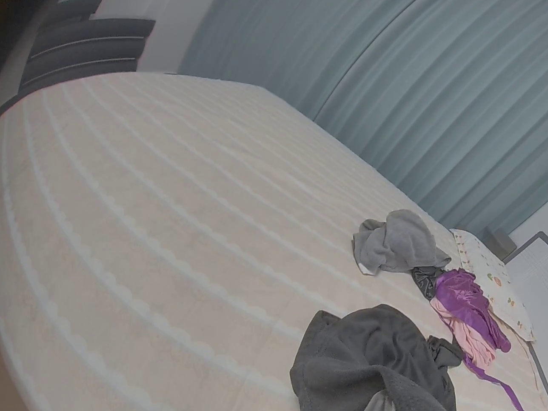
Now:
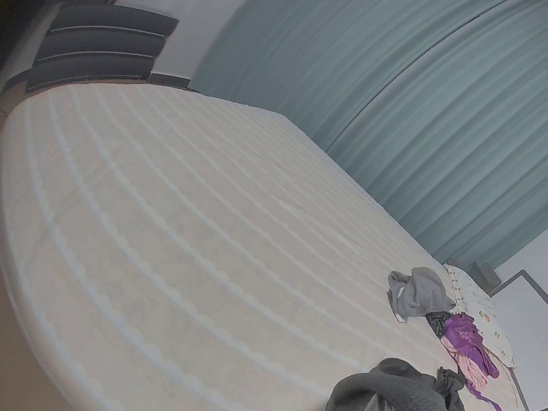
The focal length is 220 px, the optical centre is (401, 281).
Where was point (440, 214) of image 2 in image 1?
[443, 176]
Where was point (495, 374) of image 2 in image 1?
[505, 346]
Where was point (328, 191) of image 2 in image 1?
[298, 145]
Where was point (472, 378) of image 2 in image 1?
[472, 351]
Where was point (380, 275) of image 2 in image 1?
[347, 223]
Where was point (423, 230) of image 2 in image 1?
[425, 195]
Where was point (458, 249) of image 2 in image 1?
[466, 215]
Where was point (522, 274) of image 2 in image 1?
[540, 236]
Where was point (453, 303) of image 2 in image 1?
[448, 258]
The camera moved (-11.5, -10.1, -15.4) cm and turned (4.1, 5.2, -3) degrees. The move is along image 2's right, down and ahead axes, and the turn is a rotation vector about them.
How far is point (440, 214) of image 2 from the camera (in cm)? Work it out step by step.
Match in image 1: (443, 176)
Lens distortion: too large to triangulate
Depth ≈ 170.3 cm
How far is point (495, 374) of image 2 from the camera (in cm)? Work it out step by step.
Match in image 1: (505, 346)
Lens distortion: too large to triangulate
Depth ≈ 72.8 cm
